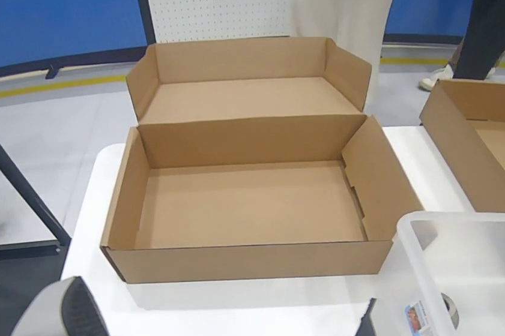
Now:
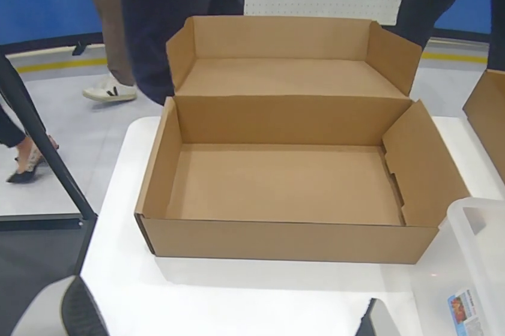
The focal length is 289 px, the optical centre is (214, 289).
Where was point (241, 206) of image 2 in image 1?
[208, 227]
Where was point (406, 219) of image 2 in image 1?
[367, 230]
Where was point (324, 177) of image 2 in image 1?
[288, 194]
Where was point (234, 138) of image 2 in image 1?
[199, 161]
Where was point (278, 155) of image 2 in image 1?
[243, 175]
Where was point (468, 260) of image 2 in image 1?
[417, 272]
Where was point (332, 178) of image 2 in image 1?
[295, 195]
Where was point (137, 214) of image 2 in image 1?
[103, 247]
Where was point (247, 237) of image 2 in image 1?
[213, 261]
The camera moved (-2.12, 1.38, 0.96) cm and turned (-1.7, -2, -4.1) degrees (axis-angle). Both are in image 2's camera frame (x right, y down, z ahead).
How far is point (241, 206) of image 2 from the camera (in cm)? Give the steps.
Match in image 1: (208, 227)
Lens distortion: small
Without the rotation = (208, 227) rotated by (1.7, 2, 4.1) degrees = (223, 218)
Shift in x = 223 - 241 = -18 px
Pixels from centre = 223 - 214 = 9 px
Depth = (focal length × move right - pixels from centre × move ahead) / shift = (289 × (-2.12) - 9 × 0.96) / (-18) = (-612.68 - 8.64) / (-18) = -621.32 / (-18) = 34.5 cm
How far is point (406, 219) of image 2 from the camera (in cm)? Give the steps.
Match in image 1: (367, 230)
Lens distortion: too large to triangulate
Depth ≈ 33.0 cm
